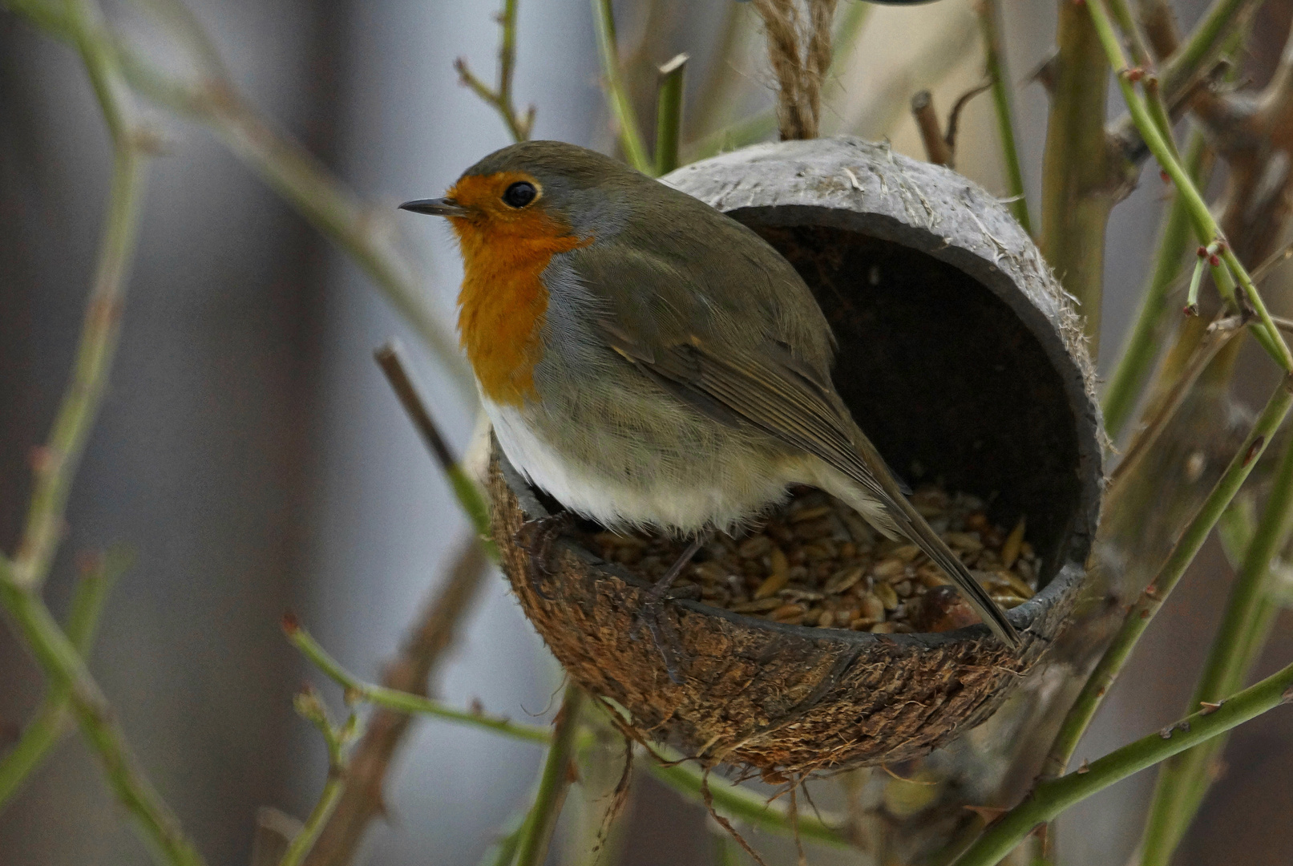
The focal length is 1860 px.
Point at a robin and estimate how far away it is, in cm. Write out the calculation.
Location: (658, 358)
Edge pixels: (457, 188), (1016, 642)
Size in the image = √((1016 − 457)² + (642 − 188)²) = 720 px
Physical size ≈ 12.8 cm
Depth = focal length × physical size / size in the image = 1860 × 12.8 / 720 = 33.1 cm
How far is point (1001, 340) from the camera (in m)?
0.369
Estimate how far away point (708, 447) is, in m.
0.331
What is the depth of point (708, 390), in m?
0.329
